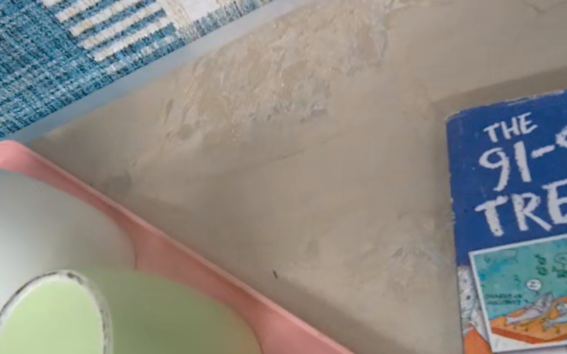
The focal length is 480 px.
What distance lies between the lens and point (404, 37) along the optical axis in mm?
289

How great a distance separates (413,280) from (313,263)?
0.050 metres

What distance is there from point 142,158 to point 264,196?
0.096 meters

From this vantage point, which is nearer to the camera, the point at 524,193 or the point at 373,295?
the point at 524,193

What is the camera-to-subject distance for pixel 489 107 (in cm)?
22.6

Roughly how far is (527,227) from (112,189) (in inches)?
9.53

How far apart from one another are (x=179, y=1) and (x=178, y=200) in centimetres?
14.5

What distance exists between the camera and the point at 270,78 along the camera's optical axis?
309 millimetres

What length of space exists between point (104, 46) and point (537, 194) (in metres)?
0.308

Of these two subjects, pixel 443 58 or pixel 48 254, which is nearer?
pixel 48 254

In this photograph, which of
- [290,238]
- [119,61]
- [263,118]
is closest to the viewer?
[290,238]

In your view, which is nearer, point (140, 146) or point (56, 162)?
point (140, 146)

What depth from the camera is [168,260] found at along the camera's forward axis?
0.278m

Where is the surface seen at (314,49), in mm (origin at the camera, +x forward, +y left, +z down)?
(307, -17, -73)

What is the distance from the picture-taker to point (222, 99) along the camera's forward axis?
0.314m

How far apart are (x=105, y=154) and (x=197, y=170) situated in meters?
0.079

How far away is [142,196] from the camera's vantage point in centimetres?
30.4

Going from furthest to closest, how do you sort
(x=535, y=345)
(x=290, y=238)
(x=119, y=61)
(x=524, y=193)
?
(x=119, y=61), (x=290, y=238), (x=524, y=193), (x=535, y=345)

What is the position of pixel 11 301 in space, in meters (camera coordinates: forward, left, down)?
(0.164, 0.100, 0.043)

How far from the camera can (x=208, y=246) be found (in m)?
0.274

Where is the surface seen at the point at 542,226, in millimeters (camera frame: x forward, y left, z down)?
(198, -101, 19)

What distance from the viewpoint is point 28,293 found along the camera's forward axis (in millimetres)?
163

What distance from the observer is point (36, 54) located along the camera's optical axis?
1.172ft
